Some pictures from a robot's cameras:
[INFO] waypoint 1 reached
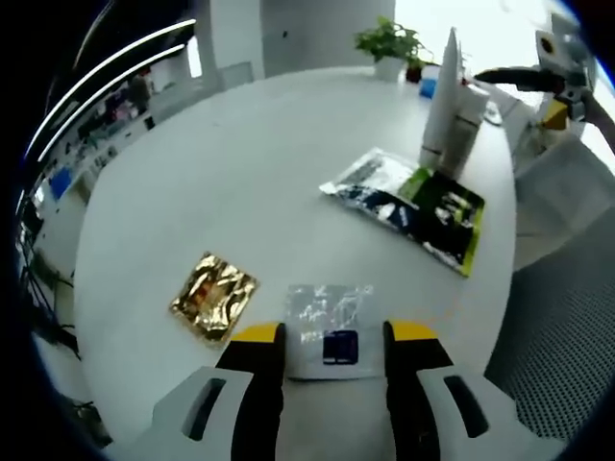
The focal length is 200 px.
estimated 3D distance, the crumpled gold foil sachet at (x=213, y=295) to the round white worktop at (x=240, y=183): 135 millimeters
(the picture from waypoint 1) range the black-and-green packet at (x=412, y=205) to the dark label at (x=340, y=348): 144 millimeters
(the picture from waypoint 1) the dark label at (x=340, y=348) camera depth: 111 millimeters
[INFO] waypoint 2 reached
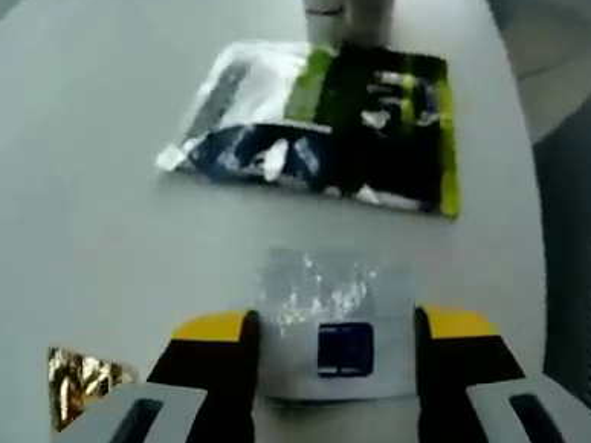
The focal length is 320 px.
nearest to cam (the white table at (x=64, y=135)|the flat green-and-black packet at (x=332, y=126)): The flat green-and-black packet
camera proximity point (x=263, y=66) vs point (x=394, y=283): Point (x=394, y=283)
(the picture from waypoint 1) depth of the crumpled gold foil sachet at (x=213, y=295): 134 millimeters
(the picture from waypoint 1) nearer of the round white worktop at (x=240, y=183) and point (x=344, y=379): Point (x=344, y=379)
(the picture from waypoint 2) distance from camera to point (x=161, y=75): 210 millimeters
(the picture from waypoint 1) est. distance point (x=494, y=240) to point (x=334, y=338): 186 millimeters
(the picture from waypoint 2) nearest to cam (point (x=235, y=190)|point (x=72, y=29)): Point (x=235, y=190)
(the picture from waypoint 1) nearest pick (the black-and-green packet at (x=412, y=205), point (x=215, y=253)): Point (x=215, y=253)
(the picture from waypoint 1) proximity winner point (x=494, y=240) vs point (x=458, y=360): Point (x=458, y=360)
